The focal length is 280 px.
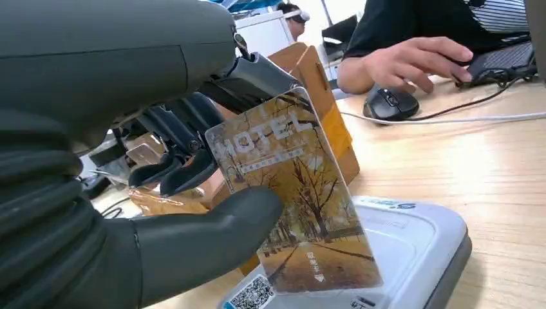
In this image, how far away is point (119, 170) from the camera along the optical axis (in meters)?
0.823

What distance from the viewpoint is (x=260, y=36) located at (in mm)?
604

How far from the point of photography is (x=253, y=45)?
593 mm
